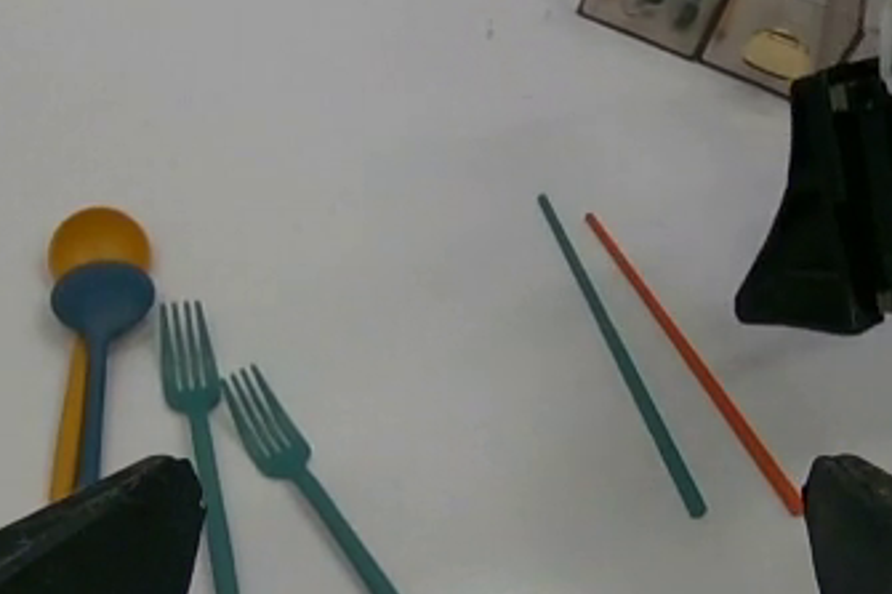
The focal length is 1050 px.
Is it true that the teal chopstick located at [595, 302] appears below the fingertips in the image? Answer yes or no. No.
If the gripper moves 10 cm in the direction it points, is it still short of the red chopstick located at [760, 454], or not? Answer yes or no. Yes.
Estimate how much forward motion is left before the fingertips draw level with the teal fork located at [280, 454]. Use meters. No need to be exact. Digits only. 0.16
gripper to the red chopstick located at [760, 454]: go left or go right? right
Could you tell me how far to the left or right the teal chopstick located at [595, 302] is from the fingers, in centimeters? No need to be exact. right: 3
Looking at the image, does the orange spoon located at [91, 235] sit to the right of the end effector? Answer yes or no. No.
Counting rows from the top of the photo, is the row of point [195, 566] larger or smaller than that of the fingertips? Larger.
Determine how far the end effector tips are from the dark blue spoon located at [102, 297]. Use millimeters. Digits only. 336
